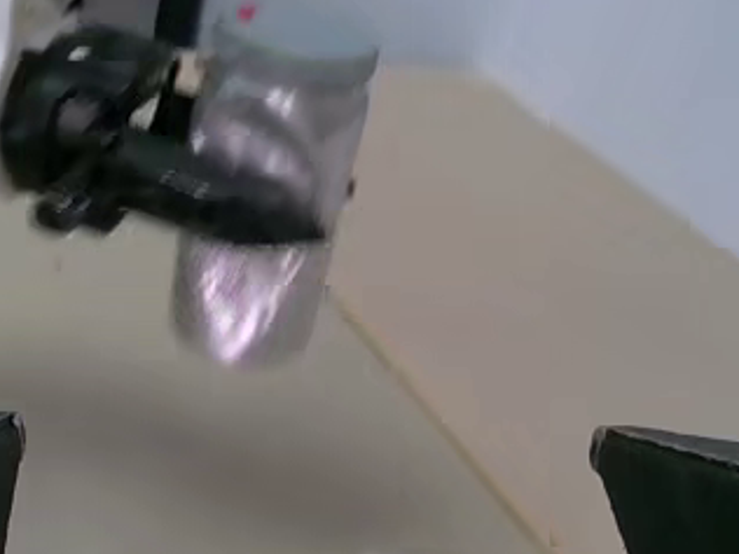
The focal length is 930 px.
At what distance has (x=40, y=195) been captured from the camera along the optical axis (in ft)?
0.990

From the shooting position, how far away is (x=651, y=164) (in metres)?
0.852

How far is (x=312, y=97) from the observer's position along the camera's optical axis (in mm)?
288

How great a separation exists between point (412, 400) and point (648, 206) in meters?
0.439

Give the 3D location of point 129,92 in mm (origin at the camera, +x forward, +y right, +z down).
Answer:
(292, -76, -59)

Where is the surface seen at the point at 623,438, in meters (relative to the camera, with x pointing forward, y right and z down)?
(0.103, 0.027, 0.017)

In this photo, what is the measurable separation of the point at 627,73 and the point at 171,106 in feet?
2.106

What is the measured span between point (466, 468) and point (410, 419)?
0.039m

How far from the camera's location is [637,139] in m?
0.863

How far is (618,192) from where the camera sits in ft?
2.834

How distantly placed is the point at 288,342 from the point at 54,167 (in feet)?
0.332

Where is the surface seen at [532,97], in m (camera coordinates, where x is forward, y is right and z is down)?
(0.958, 0.155, -0.175)

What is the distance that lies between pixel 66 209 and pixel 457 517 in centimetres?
22.4

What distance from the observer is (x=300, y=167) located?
29.5 cm

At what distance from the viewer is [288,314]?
0.324 metres

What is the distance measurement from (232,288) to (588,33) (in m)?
0.678

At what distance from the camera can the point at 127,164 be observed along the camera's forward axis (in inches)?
11.29

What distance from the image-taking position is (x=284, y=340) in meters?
0.330
